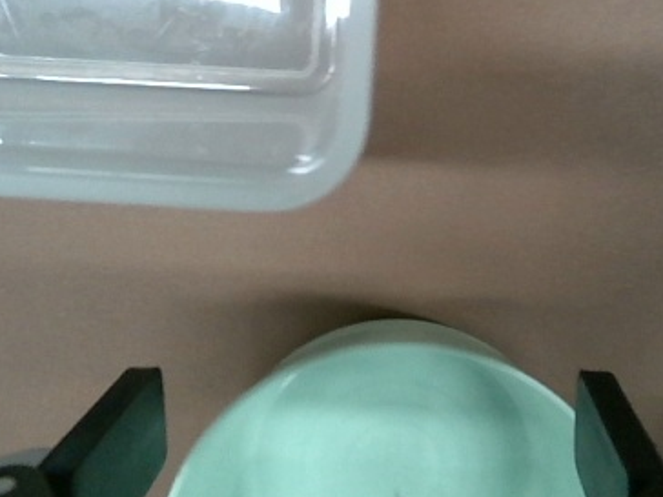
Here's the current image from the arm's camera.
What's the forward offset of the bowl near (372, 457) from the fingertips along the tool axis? 47 millimeters
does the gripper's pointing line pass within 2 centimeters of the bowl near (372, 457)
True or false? false
